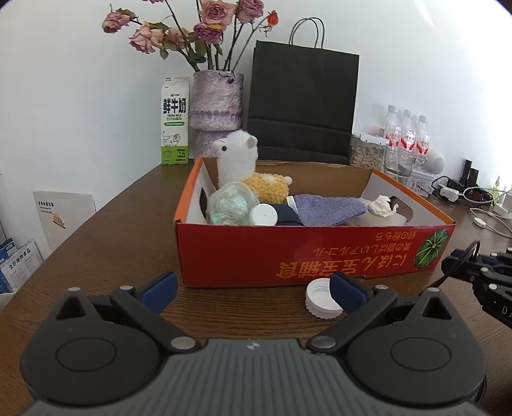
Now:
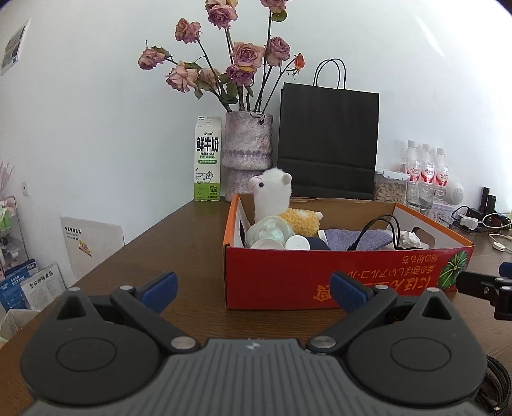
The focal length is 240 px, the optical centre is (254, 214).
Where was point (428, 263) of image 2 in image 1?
[405, 240]
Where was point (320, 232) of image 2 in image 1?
[289, 198]
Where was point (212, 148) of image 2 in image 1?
[180, 109]
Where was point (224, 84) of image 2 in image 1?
[192, 43]
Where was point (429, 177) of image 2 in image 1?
[409, 143]
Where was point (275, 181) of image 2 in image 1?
[239, 144]
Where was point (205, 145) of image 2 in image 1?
[172, 106]
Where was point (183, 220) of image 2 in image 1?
[148, 186]
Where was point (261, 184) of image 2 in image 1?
[224, 148]
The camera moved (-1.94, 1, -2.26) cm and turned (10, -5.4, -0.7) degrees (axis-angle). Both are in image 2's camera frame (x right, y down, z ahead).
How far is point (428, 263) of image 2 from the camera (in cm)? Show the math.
In image 1: (405, 240)
Lens distortion: too large to triangulate
Depth ≈ 21.4 cm
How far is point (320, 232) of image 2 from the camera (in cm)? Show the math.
In image 1: (289, 198)
Lens distortion: small
Without the rotation = (289, 198) rotated by (-10, 5.4, 0.7) degrees = (313, 241)
Shift in y = 241 - 232 = 9 px, too small to triangulate
Depth ≈ 36.7 cm
